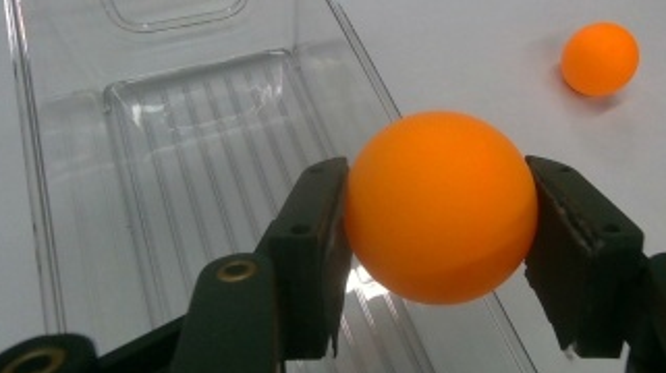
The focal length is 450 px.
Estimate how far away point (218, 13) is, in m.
0.24
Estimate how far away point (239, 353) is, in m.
0.05
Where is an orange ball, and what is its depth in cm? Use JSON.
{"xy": [600, 50], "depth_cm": 23.6}
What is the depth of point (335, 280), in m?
0.08
